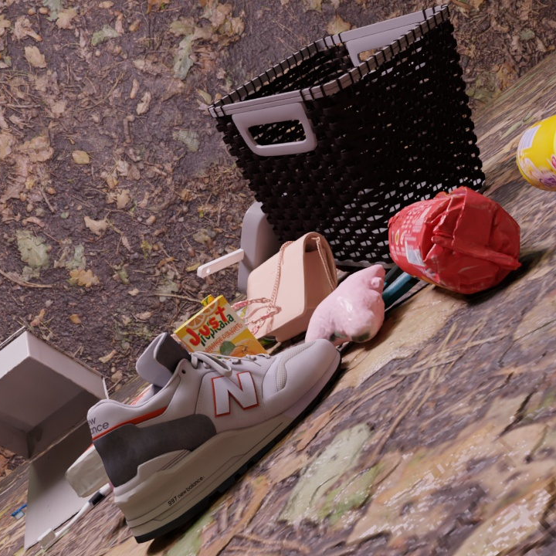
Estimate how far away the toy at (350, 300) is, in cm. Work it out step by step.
Endpoints: (363, 269), (362, 342)
Actual span ≈ 7.0 cm
Span in pixels = √((363 - 362)² + (342 - 269)²) = 73 px
Focal length ≈ 710 px
Distance from the camera = focal length × actual span / span in pixels = 710 × 7.0 / 73 = 68.1 cm
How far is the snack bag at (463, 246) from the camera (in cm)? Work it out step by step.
Endpoints: (388, 239), (520, 239)
Actual span ≈ 11.0 cm
Span in pixels = 520 - 388 = 132 px
Distance from the camera = focal length × actual span / span in pixels = 710 × 11.0 / 132 = 59.2 cm
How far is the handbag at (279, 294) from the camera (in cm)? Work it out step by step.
Endpoints: (245, 326), (332, 254)
Actual span ≈ 14.6 cm
Span in pixels = √((332 - 245)² + (326 - 254)²) = 113 px
Distance from the camera = focal length × actual span / span in pixels = 710 × 14.6 / 113 = 91.7 cm
